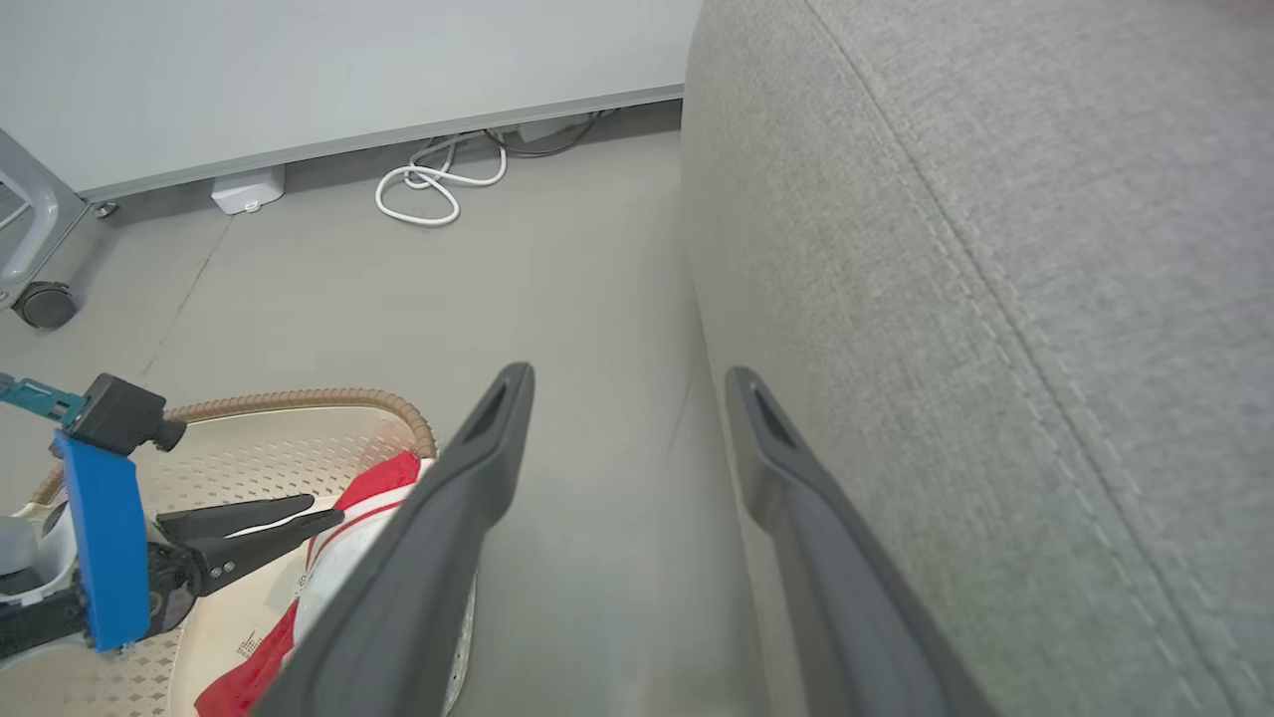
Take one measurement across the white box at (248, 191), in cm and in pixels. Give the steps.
Actual size ~ 10.1 cm
Edges: (213, 199), (284, 184)
Size in pixels = sqrt((284 - 213)**2 + (199 - 184)**2) = 73 px
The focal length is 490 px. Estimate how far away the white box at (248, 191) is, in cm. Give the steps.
Depth = focal length * actual size / size in pixels = 490 * 10.1 / 73 = 67.8 cm
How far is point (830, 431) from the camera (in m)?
0.150
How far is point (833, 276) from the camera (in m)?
0.154
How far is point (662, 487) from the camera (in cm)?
43.1
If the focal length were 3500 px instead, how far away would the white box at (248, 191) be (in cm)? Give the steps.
Depth = focal length * actual size / size in pixels = 3500 * 10.1 / 73 = 484.2 cm
